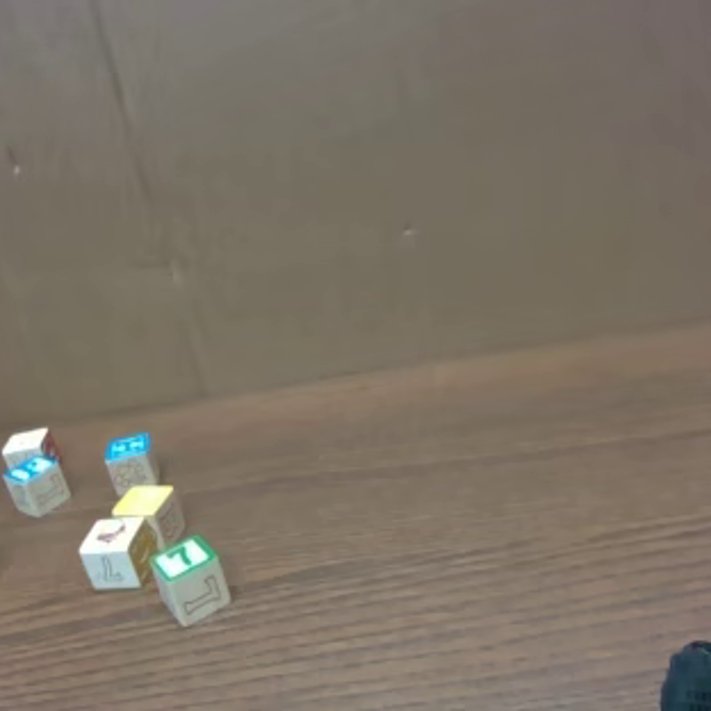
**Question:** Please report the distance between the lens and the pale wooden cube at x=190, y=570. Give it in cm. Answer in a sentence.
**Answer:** In camera coordinates, the pale wooden cube at x=190, y=570 has a depth of 38.2 cm.

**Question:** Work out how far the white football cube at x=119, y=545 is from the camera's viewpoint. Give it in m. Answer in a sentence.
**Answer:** Looking through the camera, the white football cube at x=119, y=545 is about 0.416 m away.

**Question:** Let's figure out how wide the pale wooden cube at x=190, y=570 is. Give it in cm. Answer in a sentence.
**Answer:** Width-wise, the pale wooden cube at x=190, y=570 comes in at 3.4 cm.

